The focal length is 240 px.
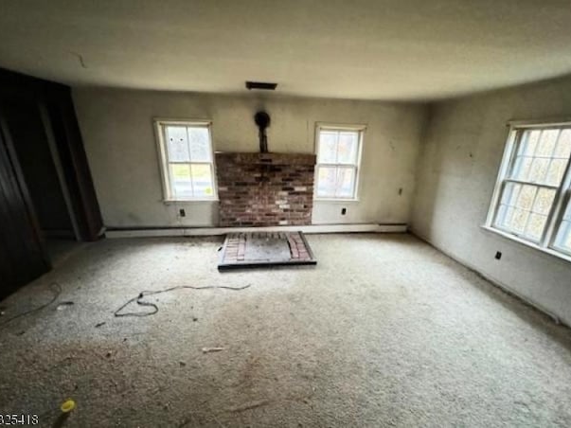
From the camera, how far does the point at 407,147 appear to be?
4155mm

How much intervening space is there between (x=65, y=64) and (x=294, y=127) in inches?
108

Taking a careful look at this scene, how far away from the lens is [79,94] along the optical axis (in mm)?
3448

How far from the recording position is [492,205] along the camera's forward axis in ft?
9.60

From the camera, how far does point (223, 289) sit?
2.72 meters

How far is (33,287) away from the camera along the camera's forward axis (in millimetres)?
2701

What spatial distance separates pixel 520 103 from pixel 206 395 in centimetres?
403

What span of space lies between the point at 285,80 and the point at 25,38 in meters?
2.09

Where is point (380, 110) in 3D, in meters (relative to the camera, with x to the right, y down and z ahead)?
(1.58, -1.72, 3.95)

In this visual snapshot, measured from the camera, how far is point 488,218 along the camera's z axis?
2976 millimetres

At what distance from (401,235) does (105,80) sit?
496 centimetres

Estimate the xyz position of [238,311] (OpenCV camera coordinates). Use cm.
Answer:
(-46, 96, 237)

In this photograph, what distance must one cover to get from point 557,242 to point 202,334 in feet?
11.5

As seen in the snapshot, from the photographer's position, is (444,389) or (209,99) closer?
(444,389)

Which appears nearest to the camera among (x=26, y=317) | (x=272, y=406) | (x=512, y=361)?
(x=272, y=406)

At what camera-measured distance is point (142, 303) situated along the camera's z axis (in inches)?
97.2

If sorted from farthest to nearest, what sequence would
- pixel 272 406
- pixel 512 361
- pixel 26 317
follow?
pixel 26 317 → pixel 512 361 → pixel 272 406

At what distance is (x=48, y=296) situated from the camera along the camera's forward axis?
2.55m

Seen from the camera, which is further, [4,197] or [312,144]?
[312,144]

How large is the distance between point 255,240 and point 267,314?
1667 mm

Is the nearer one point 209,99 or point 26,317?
point 26,317

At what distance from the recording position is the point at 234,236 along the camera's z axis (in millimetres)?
3995

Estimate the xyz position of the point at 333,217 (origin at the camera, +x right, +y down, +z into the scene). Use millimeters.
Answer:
(897, 65, 4382)
